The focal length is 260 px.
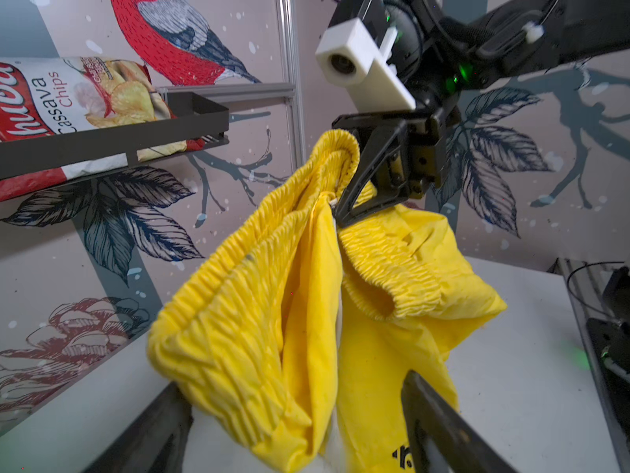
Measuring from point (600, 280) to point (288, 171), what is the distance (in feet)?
2.71

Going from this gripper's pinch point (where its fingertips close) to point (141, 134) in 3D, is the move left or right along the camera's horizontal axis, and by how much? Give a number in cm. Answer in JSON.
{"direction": "left", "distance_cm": 24.2}

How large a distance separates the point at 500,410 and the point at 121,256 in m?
0.69

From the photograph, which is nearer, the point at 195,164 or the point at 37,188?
the point at 37,188

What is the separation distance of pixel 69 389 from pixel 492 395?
0.67 m

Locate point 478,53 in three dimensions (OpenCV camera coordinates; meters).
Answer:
(0.135, -0.143, 0.229)

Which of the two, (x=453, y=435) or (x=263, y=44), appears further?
(x=263, y=44)

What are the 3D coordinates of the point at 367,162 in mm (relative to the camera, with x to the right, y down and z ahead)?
(40, -53, 208)

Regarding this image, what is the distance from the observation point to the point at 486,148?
2.179 feet

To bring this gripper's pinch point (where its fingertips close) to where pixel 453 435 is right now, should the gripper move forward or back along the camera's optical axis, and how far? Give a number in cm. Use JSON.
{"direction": "back", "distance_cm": 2.6}

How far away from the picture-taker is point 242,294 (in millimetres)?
94

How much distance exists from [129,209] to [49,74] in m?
0.25

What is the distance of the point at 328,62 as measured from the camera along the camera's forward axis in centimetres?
18.9

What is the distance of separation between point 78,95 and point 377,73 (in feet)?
1.32

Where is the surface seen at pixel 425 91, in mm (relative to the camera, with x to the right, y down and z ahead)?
(101, -126, 253)

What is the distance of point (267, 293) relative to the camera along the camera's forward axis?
0.351ft

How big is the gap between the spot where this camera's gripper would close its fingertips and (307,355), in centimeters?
2.9

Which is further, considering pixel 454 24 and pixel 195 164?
pixel 195 164

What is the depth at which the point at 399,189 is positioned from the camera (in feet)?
0.78

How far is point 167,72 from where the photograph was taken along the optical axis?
1.757 ft

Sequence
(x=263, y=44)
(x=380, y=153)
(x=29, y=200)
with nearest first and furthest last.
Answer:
(x=380, y=153) < (x=29, y=200) < (x=263, y=44)

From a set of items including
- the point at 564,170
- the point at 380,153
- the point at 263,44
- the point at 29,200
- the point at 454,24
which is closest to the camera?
the point at 380,153

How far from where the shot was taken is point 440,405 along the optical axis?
0.08 metres

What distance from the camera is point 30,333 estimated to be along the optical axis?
1.345ft

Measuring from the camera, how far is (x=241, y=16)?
25.92 inches

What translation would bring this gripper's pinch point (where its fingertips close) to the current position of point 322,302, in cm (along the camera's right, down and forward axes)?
(1.2, -1.9, 3.7)

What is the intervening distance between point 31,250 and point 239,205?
1.504 feet
